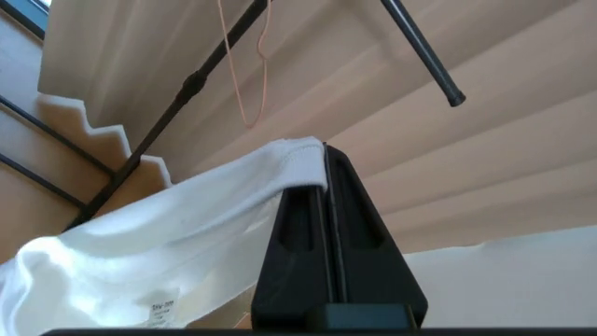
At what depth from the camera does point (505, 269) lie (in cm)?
99.6

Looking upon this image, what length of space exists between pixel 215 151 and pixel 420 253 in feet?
3.062

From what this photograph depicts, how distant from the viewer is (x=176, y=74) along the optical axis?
964 mm

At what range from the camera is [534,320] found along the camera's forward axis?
856 millimetres

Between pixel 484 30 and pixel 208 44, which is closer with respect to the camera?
pixel 484 30

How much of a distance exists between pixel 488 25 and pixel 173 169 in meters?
1.294

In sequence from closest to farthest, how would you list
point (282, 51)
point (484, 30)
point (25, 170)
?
point (484, 30) → point (282, 51) → point (25, 170)

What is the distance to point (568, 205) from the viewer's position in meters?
0.773

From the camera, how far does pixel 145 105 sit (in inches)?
45.01

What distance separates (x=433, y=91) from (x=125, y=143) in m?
1.203

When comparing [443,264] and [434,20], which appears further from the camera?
[443,264]

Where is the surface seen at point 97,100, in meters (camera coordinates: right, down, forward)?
(-0.783, -0.266, 1.169)

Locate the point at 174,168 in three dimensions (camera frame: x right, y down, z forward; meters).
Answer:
(-0.564, 0.002, 1.390)

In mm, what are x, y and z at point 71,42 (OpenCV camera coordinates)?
(-717, -399, 943)

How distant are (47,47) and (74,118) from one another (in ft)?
0.924

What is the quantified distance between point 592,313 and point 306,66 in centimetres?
99.5

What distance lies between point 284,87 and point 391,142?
0.333m

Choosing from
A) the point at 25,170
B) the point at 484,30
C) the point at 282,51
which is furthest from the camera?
the point at 25,170

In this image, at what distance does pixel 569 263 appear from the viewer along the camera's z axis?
88.6cm

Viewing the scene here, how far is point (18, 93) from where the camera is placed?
1.060 m

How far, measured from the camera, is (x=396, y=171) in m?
0.910

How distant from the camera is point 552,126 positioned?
62.9 cm
